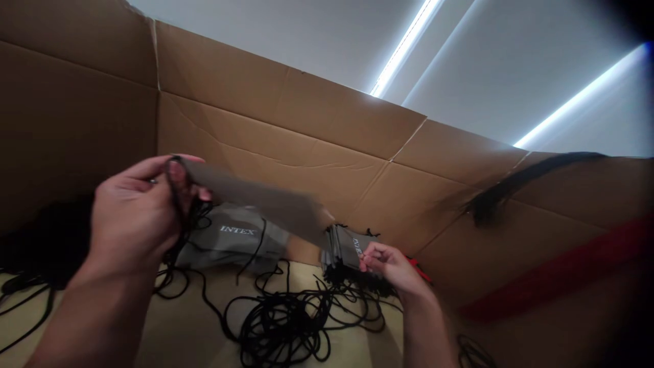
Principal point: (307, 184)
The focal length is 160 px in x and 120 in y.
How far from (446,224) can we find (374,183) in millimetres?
371

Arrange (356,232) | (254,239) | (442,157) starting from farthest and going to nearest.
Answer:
(356,232)
(442,157)
(254,239)

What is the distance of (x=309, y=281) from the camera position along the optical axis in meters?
0.444

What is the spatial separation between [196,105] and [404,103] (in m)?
0.635

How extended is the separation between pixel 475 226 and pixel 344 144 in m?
0.499

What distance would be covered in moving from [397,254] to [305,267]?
0.916 feet

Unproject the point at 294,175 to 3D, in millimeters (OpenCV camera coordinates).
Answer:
(-43, -39, 556)

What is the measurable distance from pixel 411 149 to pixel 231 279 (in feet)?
2.192

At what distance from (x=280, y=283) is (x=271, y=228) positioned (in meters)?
0.185

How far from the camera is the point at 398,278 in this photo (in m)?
0.291

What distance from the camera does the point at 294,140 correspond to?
19.24 inches

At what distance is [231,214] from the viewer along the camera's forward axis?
0.498 m

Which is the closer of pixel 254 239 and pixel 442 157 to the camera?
pixel 254 239

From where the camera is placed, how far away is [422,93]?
49.6cm

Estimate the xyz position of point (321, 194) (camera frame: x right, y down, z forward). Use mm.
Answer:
(52, 48, 595)

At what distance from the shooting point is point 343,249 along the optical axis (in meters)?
0.505

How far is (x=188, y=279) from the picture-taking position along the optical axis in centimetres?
35.2

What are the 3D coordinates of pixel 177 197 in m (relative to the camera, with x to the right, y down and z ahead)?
(-0.129, 0.017, 0.161)

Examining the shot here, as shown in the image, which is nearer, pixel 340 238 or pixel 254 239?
pixel 254 239

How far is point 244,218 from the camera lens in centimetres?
50.0

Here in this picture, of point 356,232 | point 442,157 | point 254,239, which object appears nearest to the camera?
point 254,239

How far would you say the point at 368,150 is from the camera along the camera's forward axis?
50.5 cm

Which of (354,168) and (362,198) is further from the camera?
(362,198)
